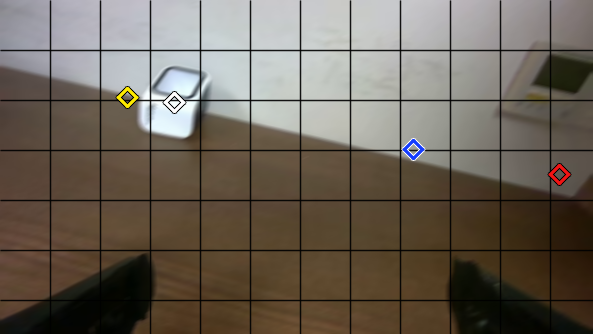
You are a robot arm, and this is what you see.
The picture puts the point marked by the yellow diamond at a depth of 62.5 cm.
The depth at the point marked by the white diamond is 49.3 cm.
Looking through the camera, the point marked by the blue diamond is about 62.5 cm away.
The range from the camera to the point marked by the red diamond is 61.4 cm.
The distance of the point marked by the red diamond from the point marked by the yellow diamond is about 90.9 cm.
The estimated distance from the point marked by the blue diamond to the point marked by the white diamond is 47.0 cm.
